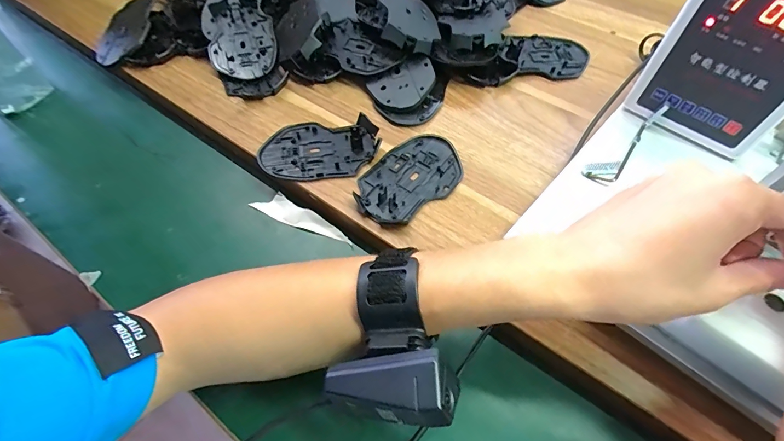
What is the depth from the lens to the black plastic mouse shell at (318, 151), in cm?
38.1
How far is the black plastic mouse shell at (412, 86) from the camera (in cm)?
41.6
